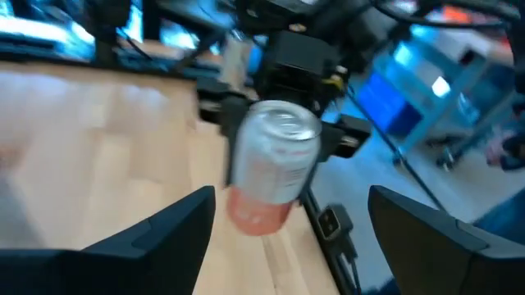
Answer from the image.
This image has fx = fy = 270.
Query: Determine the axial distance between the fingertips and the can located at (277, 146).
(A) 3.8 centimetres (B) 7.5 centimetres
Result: B
